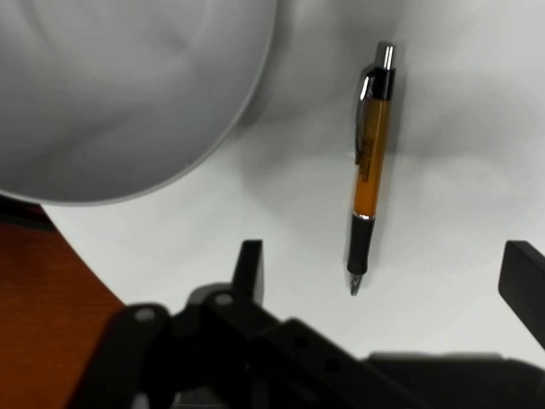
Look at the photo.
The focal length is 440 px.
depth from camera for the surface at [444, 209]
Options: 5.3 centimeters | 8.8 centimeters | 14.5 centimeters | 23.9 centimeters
23.9 centimeters
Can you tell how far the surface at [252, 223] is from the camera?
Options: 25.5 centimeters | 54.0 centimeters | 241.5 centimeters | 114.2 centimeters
25.5 centimeters
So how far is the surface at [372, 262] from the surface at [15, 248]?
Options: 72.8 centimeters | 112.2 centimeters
112.2 centimeters
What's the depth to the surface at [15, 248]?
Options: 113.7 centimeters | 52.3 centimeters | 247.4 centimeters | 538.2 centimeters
113.7 centimeters
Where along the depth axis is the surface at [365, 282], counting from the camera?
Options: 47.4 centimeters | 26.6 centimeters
26.6 centimeters
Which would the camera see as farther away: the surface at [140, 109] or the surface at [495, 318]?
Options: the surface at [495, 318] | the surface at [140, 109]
the surface at [495, 318]
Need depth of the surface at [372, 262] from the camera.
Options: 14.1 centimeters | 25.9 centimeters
25.9 centimeters
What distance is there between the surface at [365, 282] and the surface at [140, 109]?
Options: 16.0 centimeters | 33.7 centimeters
16.0 centimeters
